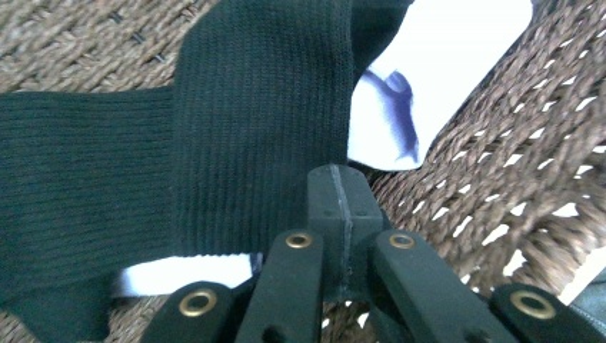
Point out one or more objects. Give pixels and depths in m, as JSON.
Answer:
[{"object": "black ribbed sock", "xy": [250, 122], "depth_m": 0.120}]

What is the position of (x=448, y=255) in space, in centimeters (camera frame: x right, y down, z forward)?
(3.8, 2.2, 8.1)

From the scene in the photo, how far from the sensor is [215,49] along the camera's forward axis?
118 mm

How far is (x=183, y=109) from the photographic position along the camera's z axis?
0.12m

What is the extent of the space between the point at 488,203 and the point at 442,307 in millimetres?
50

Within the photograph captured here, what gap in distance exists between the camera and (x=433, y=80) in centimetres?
12.7

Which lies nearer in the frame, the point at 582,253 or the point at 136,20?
the point at 582,253

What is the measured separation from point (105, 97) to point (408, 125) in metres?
0.12

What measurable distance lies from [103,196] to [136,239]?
2.1cm

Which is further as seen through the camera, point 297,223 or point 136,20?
point 136,20

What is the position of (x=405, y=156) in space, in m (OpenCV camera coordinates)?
(0.044, -0.007, 0.135)

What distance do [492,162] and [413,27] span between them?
0.07 m

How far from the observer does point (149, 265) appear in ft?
0.44

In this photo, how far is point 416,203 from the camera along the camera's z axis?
114mm

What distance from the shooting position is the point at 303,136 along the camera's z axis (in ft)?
0.34

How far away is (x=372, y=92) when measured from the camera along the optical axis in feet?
0.44

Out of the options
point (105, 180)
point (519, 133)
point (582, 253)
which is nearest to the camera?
point (582, 253)

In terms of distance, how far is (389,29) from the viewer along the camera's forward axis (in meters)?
0.12
